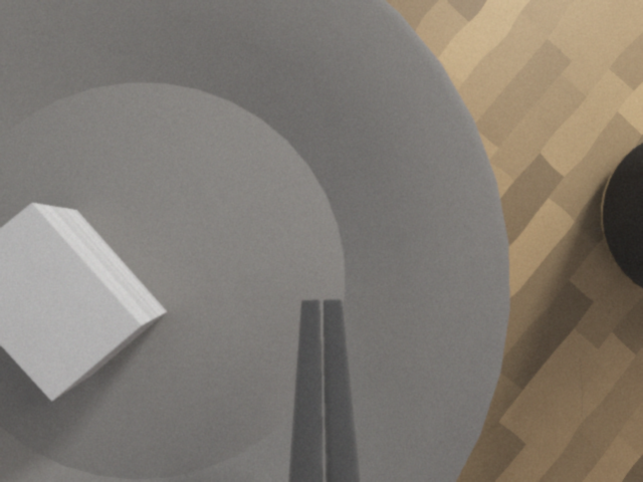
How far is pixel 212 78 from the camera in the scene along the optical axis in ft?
0.405

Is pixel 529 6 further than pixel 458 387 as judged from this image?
Yes

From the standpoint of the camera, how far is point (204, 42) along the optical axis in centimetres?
12.0

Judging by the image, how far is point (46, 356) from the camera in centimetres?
10.1

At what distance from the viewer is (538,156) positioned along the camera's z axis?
0.449 feet

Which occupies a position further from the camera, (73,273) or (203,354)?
(203,354)

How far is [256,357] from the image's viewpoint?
12.5cm

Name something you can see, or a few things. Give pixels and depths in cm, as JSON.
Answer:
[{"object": "block", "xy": [65, 298], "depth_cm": 10.1}, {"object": "plate", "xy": [251, 224], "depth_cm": 12.6}]

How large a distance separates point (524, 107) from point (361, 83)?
5.7 cm

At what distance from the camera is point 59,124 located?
0.399ft

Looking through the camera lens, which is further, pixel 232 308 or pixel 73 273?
pixel 232 308

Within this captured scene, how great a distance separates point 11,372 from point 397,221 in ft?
0.387

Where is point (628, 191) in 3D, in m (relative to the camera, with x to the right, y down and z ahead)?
(0.090, -0.015, 0.124)

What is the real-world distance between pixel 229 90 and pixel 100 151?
1.61 inches

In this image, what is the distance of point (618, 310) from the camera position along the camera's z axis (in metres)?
0.138

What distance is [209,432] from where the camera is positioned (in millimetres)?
124

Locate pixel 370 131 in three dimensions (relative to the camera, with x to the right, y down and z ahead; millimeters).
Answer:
(14, -31, 121)

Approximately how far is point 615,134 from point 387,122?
0.080m
